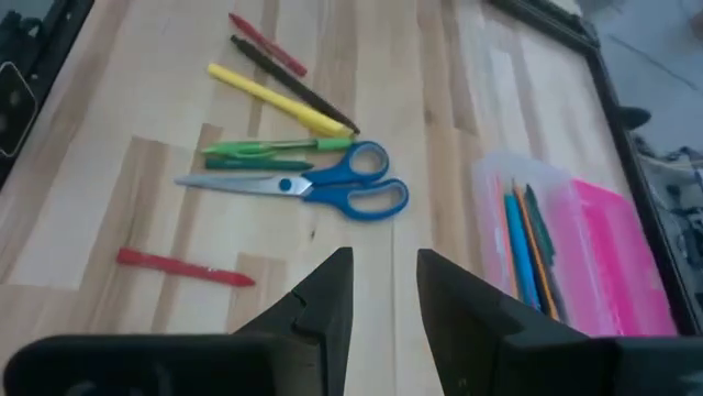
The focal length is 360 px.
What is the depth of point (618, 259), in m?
0.464
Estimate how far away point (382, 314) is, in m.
0.292
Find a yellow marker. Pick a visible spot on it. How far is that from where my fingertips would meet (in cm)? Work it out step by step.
Where the fingertips would meet: at (386, 260), depth ~ 10.9 cm
Yellow marker: at (311, 117), depth ~ 32.3 cm
Forward = object depth - fingertip depth = 32.3 - 10.9 = 21.4 cm
Right of the fingertips ~ -4.7 cm
Down from the fingertips ~ -9.3 cm
Straight-line distance = sqrt(forward**2 + right**2 + down**2) = sqrt(21.4**2 + (-4.7)**2 + (-9.3)**2) = 23.8 cm
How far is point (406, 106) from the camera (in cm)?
40.1
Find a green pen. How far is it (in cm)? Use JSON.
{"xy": [231, 149], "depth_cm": 27.8}
